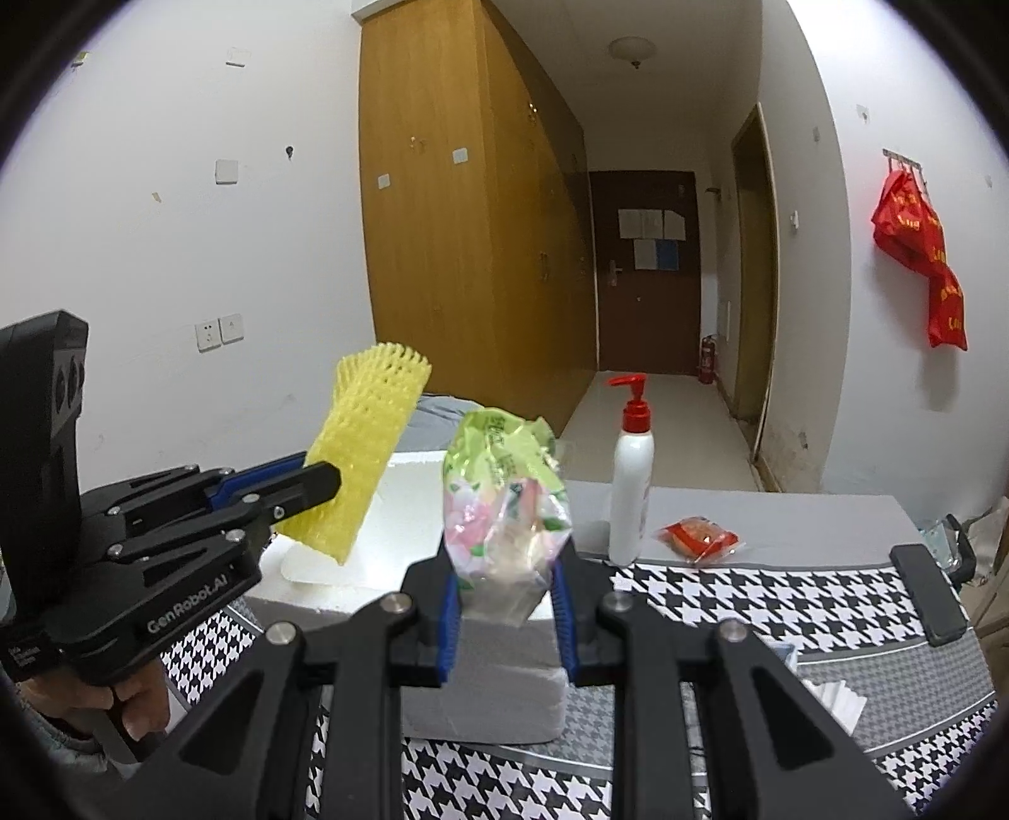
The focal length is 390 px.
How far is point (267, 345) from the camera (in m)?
1.091
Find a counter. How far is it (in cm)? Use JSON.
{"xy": [787, 605], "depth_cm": 28.0}
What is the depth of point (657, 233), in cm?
311.6
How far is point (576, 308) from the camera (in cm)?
273.3
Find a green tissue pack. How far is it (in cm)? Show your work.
Position in the image: (504, 504)
Edge pixels: (443, 517), (569, 515)
Span in pixels = √((569 - 443)² + (517 - 515)²) = 126 px
True span ≈ 3.5 cm
Distance from the camera = focal length · true span / span in pixels = 390 · 3.5 / 126 = 10.8 cm
